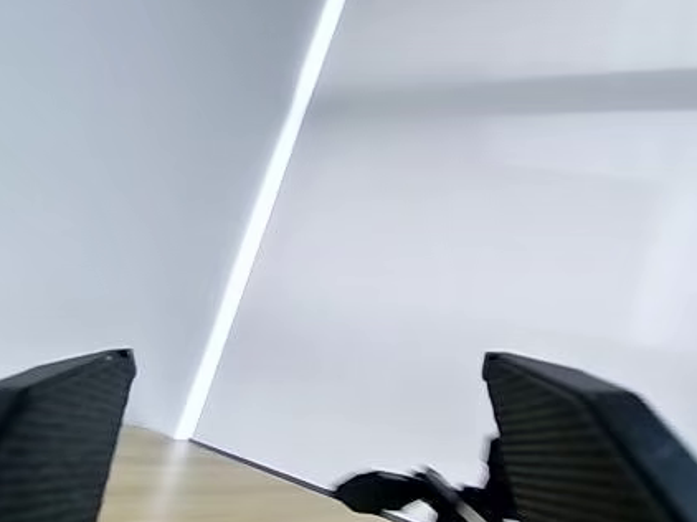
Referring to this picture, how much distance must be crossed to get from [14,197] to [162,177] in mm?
275

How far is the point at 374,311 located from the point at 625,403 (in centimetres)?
91.3

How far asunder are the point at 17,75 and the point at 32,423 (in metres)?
0.774

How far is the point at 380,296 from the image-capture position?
983 mm

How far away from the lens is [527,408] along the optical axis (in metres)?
0.083

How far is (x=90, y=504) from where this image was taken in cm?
7.7

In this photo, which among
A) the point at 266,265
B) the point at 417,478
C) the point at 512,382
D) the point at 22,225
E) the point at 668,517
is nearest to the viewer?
the point at 668,517

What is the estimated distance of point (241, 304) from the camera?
109.7cm

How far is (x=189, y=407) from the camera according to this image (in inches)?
40.74

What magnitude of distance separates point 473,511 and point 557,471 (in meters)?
0.295

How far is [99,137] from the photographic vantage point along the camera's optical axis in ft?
2.598

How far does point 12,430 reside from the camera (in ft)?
0.188

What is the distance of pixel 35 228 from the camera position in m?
0.714

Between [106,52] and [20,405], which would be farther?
[106,52]

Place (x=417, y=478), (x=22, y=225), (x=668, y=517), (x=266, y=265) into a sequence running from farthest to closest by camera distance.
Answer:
(x=266, y=265) > (x=22, y=225) > (x=417, y=478) > (x=668, y=517)

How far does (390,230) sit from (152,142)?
0.475 m

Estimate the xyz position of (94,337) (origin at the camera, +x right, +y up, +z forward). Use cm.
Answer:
(-44.4, -13.4, 82.9)

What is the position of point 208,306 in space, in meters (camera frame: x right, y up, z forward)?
(-0.300, -0.098, 1.046)

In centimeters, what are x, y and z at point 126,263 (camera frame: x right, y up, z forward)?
(-40.1, -0.4, 87.1)

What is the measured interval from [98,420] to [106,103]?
84.0 cm

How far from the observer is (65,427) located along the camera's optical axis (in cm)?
6.8

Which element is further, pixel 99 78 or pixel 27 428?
pixel 99 78
